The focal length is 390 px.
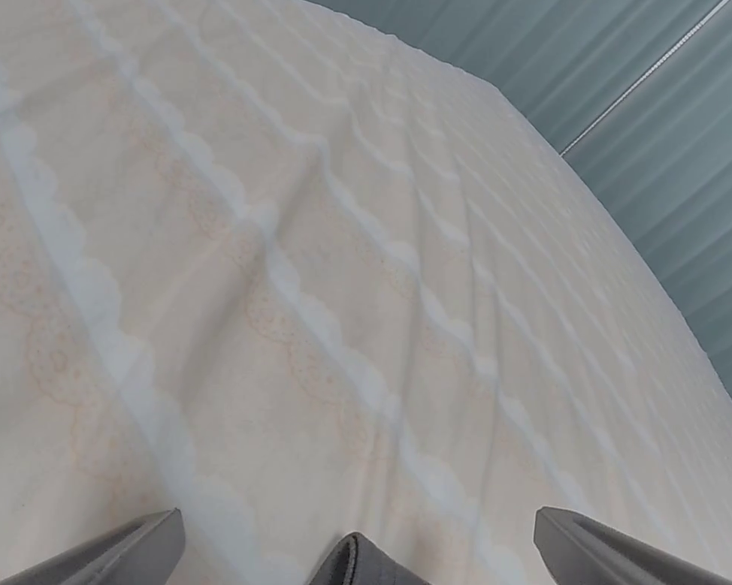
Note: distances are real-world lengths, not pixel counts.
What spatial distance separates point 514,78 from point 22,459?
1.658m

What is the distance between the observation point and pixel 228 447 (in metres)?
0.109

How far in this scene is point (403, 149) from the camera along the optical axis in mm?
319

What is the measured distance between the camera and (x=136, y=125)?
0.538 feet

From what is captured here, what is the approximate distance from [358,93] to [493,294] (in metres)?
0.227

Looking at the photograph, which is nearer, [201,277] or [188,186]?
[201,277]

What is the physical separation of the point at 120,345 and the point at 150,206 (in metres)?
0.063

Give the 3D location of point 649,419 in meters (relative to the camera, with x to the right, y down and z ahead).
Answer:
(0.288, 0.122, 0.329)

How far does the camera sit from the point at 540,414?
21.5 centimetres

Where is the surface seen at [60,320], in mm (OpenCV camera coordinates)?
(-92, 7, 98)

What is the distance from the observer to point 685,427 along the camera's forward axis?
1.349 feet

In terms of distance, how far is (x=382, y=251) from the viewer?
0.212 m

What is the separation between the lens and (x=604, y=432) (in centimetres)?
25.4

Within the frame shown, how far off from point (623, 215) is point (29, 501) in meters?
1.635

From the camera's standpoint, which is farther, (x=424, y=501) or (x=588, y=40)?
(x=588, y=40)

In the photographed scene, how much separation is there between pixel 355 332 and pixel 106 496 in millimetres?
113

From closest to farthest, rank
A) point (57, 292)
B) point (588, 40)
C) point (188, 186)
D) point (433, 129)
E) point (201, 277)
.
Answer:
point (57, 292), point (201, 277), point (188, 186), point (433, 129), point (588, 40)

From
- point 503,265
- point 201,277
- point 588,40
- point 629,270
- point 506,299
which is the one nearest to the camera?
point 201,277

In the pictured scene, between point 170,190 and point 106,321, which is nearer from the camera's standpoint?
point 106,321

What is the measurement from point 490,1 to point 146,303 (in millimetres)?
1689

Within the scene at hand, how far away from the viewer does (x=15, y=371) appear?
8.2cm

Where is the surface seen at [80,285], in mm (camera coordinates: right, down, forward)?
(-91, -4, 108)

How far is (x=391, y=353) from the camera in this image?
172 millimetres
